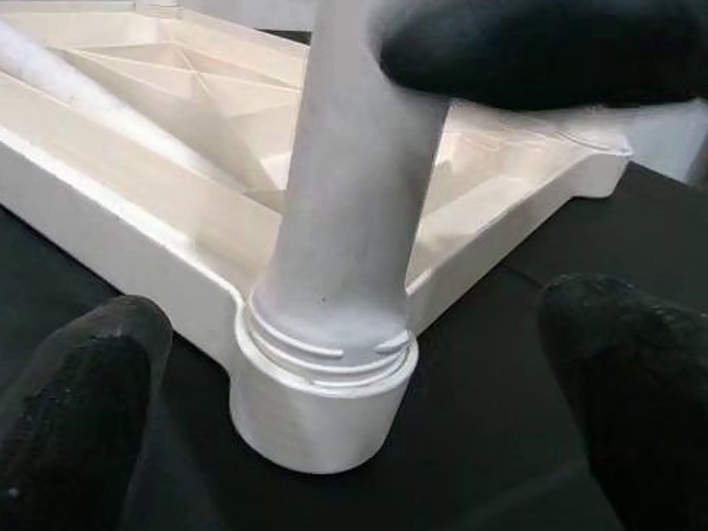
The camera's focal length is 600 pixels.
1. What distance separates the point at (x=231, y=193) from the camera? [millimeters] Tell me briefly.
In this image, the depth of the point at (x=231, y=193) is roughly 215 millimeters.
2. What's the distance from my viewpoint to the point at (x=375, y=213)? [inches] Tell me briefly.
Seen from the camera, the point at (x=375, y=213) lies at a depth of 5.4 inches.
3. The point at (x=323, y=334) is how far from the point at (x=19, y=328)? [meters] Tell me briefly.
The straight-line distance between the point at (x=19, y=328) and the point at (x=323, y=334) is 0.122 meters.
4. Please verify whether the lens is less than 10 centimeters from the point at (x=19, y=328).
nope
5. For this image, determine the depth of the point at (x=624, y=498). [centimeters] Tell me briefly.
The estimated depth of the point at (x=624, y=498) from the camera is 7.7 centimeters.
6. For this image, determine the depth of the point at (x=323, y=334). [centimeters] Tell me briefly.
The range from the camera to the point at (x=323, y=334) is 15.0 centimeters.
